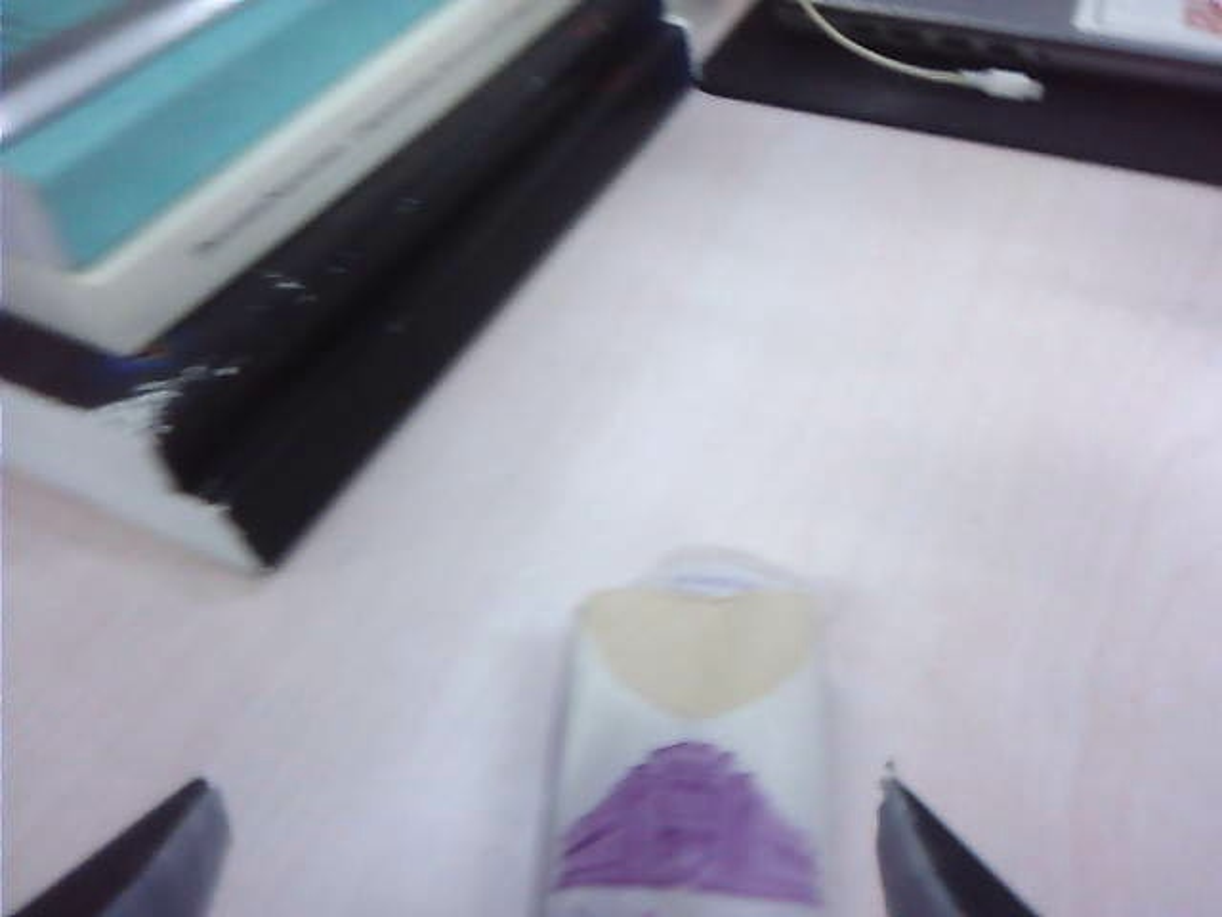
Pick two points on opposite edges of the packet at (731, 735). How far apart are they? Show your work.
Actual size ≈ 5.5 cm
Edge pixels: (560, 735), (831, 735)
Apparent size = 831 - 560 = 271 px
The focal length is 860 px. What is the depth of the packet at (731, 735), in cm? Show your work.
Depth = focal length × actual size / apparent size = 860 × 5.5 / 271 = 17.5 cm
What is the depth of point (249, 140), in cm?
23.0
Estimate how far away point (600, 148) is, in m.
0.34
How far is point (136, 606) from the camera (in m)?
0.22
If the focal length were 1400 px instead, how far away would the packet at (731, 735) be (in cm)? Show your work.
Depth = focal length × actual size / apparent size = 1400 × 5.5 / 271 = 28.4 cm
